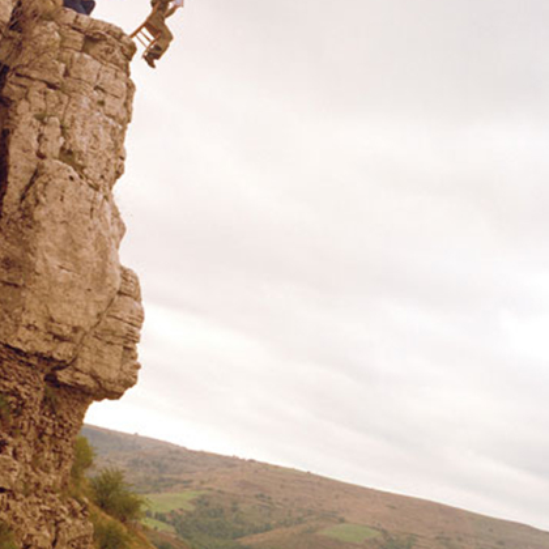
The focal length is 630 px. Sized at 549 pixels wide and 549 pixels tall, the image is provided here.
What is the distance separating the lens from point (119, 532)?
2972 cm

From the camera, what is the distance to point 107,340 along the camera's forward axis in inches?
779

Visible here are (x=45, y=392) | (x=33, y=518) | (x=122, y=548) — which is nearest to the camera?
(x=33, y=518)

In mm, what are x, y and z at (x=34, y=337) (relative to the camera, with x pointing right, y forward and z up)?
(-6177, 16164, -1626)

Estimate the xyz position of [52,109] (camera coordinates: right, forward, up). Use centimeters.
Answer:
(-626, 1759, 468)

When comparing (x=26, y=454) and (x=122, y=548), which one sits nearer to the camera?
(x=26, y=454)

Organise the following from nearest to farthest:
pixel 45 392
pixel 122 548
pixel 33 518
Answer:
pixel 33 518, pixel 45 392, pixel 122 548

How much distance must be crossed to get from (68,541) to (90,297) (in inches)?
250

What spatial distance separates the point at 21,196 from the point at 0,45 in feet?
16.3

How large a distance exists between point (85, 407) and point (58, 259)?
5727 millimetres

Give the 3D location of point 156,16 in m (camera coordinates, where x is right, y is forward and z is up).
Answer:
(-4.32, 22.69, 9.44)

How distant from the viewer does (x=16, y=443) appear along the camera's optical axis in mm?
15542

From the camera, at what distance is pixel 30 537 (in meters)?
15.1

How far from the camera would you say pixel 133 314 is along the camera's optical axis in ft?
67.9

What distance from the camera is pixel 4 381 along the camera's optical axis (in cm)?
1601

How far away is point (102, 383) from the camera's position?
19.4m

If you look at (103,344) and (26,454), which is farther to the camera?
(103,344)

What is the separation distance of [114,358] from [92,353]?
757 millimetres

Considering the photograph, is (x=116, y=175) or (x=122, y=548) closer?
(x=116, y=175)

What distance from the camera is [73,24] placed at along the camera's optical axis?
19134mm

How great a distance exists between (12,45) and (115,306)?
8384 mm

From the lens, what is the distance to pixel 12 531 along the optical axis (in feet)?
47.4

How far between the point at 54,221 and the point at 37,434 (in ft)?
20.0
